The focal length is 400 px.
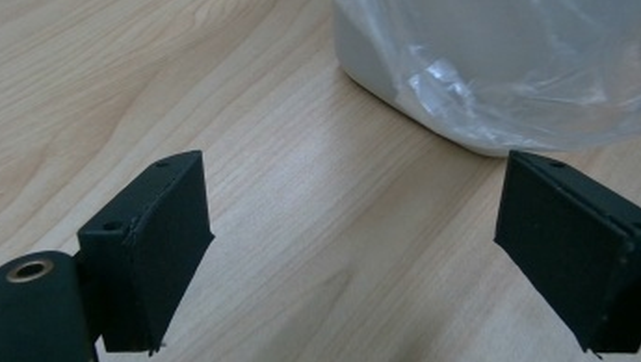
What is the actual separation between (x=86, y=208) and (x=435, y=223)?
0.132 metres

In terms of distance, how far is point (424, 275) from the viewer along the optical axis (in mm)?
136

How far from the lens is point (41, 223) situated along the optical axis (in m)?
0.152

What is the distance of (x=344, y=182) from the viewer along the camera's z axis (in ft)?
0.515

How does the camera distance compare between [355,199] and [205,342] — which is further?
[355,199]

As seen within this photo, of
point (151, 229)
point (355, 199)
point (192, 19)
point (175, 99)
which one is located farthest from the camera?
point (192, 19)

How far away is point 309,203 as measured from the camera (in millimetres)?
153

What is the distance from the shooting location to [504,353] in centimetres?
12.3

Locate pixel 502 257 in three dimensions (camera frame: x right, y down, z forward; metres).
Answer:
(0.063, 0.026, 0.139)

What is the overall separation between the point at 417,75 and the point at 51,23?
0.661 ft

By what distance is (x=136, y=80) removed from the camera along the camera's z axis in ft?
0.630

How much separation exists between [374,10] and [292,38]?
0.065m

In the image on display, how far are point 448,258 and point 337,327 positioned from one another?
0.045 metres

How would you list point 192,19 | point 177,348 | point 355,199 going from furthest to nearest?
1. point 192,19
2. point 355,199
3. point 177,348

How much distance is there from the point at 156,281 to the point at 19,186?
12.9cm

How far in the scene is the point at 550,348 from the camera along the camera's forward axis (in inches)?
4.84

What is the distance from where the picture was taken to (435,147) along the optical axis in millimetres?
165

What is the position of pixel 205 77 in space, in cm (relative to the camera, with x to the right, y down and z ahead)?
(-5.5, -5.0, 19.1)

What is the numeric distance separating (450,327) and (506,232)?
4.8cm

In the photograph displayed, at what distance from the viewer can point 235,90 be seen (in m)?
0.186

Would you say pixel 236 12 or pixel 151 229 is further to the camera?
pixel 236 12

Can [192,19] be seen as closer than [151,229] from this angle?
No

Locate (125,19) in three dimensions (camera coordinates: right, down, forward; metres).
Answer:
(-0.107, -0.089, 0.218)
